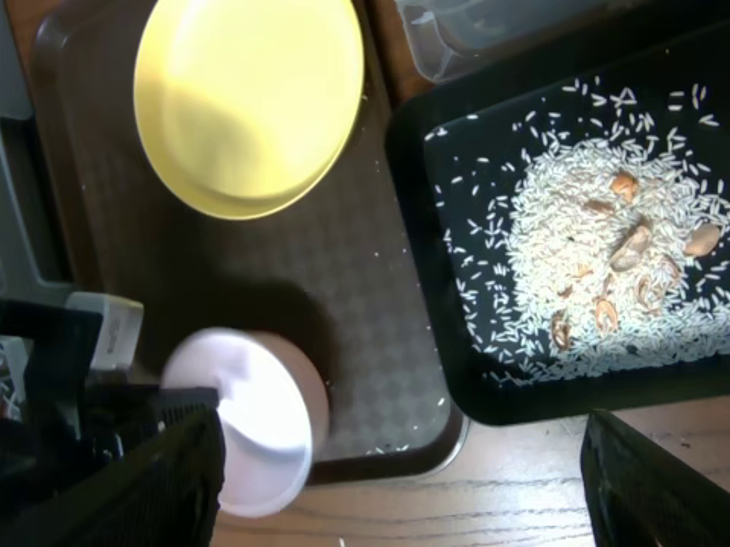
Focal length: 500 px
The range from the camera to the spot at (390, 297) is 32 cm.
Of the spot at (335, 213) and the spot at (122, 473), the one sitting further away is the spot at (335, 213).
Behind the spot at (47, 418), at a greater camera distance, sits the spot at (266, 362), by 6 cm.
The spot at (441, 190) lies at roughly 30 cm from the camera.
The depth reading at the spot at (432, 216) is 31 cm.
